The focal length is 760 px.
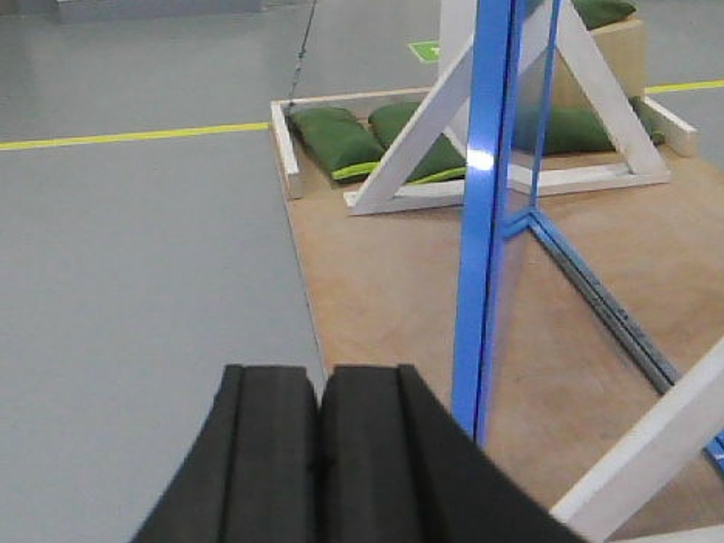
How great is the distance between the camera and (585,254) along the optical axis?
1.809m

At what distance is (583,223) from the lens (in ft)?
6.317

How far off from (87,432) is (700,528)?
989 millimetres

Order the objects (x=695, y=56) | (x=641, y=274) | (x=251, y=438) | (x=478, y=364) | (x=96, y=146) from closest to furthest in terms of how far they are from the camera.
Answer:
(x=251, y=438) → (x=478, y=364) → (x=641, y=274) → (x=96, y=146) → (x=695, y=56)

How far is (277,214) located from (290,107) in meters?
0.556

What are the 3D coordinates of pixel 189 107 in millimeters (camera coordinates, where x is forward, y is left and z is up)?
(2643, 608, 578)

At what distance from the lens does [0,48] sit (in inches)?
128.03

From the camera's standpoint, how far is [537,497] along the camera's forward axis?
1.238 metres

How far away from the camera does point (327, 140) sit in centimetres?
218.2

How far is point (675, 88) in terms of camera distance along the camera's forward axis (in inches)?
106.15

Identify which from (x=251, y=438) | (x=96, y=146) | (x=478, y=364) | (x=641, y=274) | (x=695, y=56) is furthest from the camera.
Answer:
(x=695, y=56)

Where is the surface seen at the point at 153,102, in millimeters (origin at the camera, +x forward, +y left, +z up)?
(2691, 749, 607)

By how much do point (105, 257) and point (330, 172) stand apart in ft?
2.102

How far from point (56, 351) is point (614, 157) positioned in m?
1.571

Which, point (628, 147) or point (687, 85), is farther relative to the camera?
point (687, 85)

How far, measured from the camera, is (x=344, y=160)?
2.088 meters

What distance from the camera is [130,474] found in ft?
4.217

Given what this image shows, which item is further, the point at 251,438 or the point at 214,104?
the point at 214,104

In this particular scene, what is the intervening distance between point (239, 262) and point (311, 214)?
261 millimetres

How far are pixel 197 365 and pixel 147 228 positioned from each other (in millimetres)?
581

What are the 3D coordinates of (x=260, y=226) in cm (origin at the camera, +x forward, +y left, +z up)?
(195.8, 26.1, 11.5)

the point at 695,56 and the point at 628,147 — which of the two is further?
the point at 695,56

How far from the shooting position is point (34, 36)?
3393 mm
